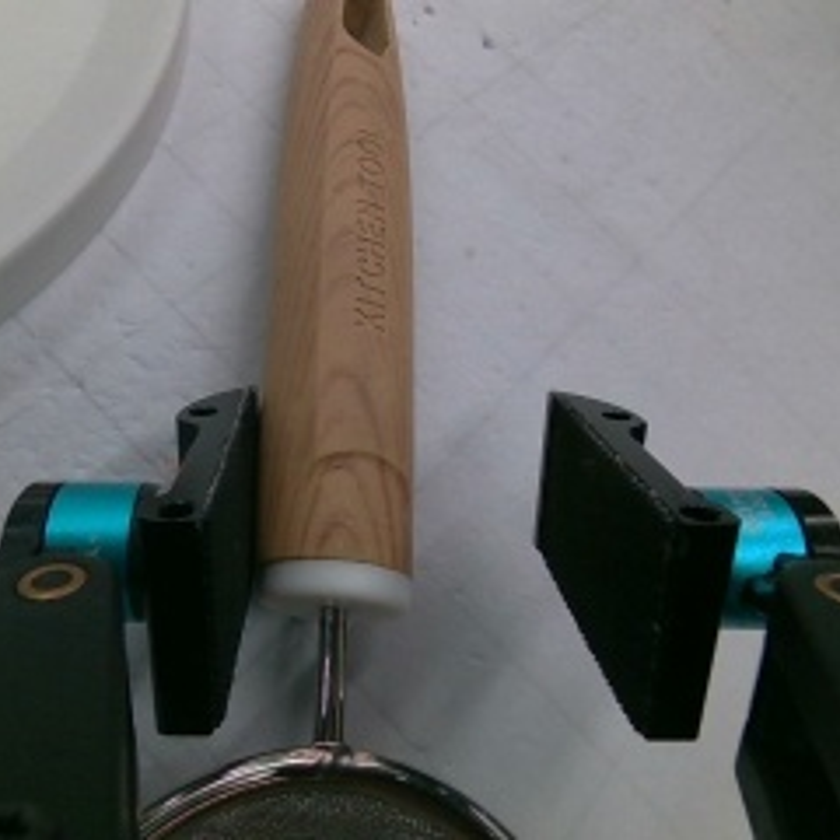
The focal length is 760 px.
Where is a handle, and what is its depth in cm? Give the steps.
Pixel: (341, 316)
Endpoints: (271, 304), (411, 304)
Apparent size = 411 - 271 = 140 px
True size ≈ 2.1 cm
Depth = focal length × true size / apparent size = 760 × 2.1 / 140 = 11.4 cm
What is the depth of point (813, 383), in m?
0.152
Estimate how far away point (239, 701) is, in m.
0.101
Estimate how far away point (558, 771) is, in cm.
10.9
